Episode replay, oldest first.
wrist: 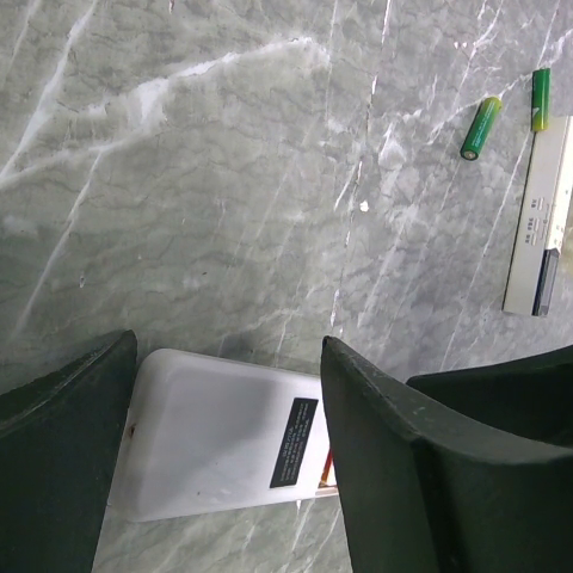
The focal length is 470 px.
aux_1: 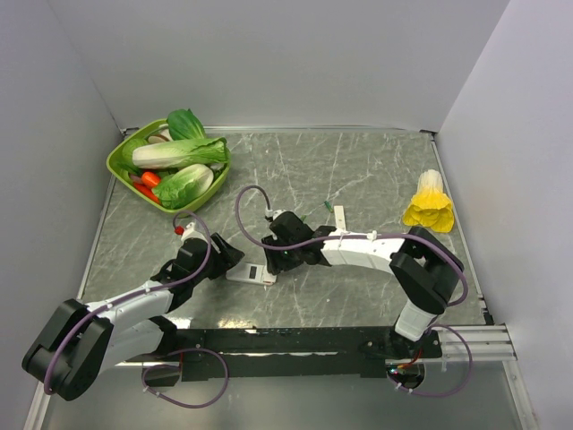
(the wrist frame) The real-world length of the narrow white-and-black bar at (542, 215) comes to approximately 14.9 cm.
